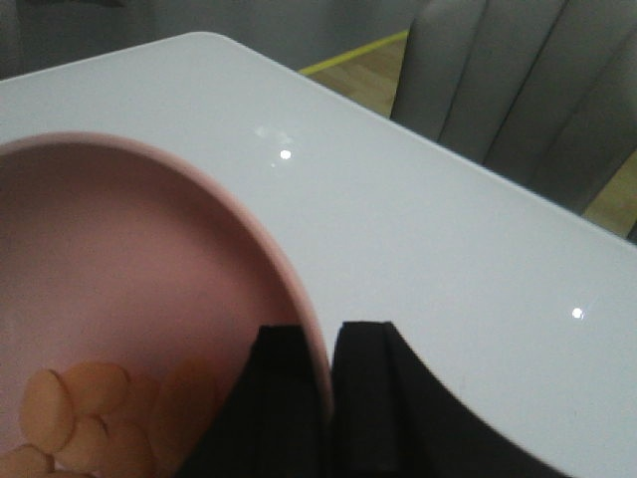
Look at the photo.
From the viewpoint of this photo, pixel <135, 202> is 14.1 cm away.
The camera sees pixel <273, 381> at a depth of 9.7 cm.
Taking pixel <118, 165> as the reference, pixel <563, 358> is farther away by 28.6 cm.
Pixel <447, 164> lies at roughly 61.5 cm from the camera.
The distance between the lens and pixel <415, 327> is 41.3 cm.
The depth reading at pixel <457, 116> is 105.6 cm.
